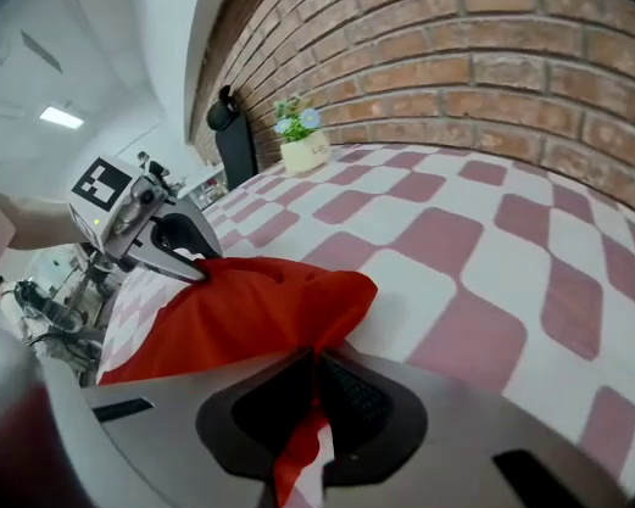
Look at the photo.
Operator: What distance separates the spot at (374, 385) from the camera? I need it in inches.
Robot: 2.5 in
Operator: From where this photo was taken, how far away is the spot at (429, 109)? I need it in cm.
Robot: 27.0 cm
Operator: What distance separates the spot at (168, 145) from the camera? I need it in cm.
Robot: 288.3 cm
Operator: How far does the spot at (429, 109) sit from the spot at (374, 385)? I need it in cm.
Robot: 43.8 cm
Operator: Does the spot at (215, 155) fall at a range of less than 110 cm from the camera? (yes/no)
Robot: no
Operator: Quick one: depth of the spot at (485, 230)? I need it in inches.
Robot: 5.7 in
